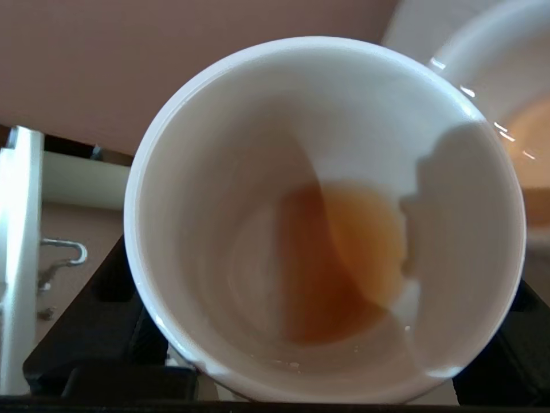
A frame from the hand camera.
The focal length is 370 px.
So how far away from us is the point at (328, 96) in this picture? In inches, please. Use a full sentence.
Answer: The depth at the point at (328, 96) is 3.9 inches.
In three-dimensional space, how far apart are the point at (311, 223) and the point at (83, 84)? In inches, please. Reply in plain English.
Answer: Straight-line distance, the point at (311, 223) to the point at (83, 84): 12.5 inches.
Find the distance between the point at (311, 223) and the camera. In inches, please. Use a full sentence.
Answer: From the viewpoint of this photo, the point at (311, 223) is 5.5 inches away.
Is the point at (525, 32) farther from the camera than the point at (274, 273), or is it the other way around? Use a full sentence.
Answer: Comparing the point at (525, 32) with the point at (274, 273), the object at greater depth is the point at (525, 32).
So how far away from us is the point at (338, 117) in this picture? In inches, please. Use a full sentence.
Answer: The distance from the camera to the point at (338, 117) is 4.2 inches.
